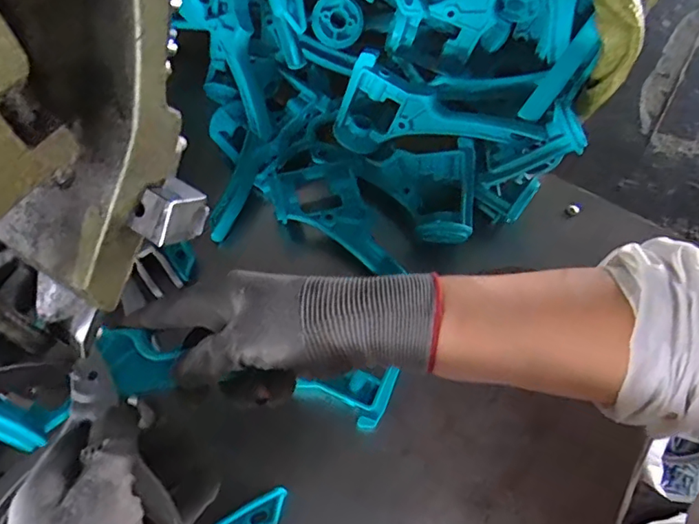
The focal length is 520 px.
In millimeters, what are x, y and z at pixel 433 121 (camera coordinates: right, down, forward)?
(69, -116, 425)

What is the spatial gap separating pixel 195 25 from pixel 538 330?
0.41 m

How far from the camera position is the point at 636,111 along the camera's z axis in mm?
530

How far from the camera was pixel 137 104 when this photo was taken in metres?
0.18

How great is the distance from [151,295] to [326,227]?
0.15m

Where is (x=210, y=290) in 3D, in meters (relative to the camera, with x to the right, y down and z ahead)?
(-0.080, 0.016, 0.305)

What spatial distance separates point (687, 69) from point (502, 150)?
0.965 feet

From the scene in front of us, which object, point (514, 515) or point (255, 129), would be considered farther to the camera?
point (255, 129)

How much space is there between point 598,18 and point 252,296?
316 millimetres

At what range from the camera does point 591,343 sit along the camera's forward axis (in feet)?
0.93

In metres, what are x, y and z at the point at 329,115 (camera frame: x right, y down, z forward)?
(-0.018, -0.132, 0.467)

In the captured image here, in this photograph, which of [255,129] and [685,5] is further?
[685,5]

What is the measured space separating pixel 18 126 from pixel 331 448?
0.958ft

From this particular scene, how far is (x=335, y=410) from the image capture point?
0.39 meters

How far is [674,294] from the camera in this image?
277mm

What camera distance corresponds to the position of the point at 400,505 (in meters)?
0.36

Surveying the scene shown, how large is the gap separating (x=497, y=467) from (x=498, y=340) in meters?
0.12

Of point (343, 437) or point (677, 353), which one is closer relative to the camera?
point (677, 353)

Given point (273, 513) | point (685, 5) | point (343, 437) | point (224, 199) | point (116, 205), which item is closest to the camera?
point (116, 205)

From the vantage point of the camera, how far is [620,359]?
0.925ft

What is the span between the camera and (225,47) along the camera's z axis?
474 mm

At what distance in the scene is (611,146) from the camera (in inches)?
19.58

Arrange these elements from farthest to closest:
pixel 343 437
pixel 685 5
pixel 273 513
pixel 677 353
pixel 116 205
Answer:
pixel 685 5, pixel 343 437, pixel 273 513, pixel 677 353, pixel 116 205
